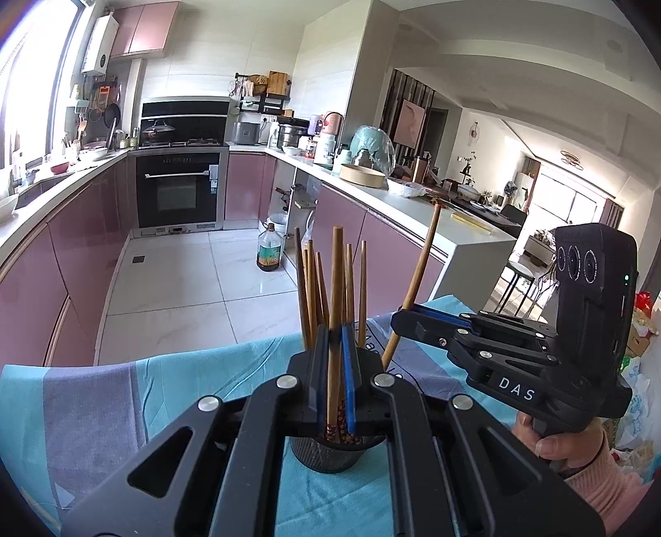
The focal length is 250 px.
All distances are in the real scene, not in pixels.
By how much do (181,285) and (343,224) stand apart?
112.6 cm

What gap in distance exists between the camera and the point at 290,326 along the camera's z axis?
4.568ft

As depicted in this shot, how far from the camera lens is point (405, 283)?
0.87 meters

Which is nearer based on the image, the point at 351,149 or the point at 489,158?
the point at 351,149

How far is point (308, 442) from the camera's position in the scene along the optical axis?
0.20 metres

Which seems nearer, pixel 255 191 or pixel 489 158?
pixel 255 191

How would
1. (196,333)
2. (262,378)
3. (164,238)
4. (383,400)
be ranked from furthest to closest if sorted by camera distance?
(164,238), (196,333), (262,378), (383,400)

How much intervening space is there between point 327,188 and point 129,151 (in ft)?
5.55

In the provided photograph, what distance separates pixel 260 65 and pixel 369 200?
2.24m

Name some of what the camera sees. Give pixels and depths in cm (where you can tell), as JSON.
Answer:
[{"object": "oil bottle", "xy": [270, 252], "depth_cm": 178.0}, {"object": "black mesh holder", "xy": [326, 457]}]

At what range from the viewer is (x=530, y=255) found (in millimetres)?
3465

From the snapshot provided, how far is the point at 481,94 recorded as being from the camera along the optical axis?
265.4cm

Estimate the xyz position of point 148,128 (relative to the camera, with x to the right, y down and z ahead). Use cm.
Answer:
(-164.4, -122.9, 156.2)

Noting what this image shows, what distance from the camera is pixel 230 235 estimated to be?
2160 mm

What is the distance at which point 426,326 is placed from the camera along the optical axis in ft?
0.54

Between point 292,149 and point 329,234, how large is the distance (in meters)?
0.88

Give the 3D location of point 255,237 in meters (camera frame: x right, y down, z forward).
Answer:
(-0.690, -0.259, 2.212)

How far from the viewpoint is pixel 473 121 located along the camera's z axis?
3672 millimetres
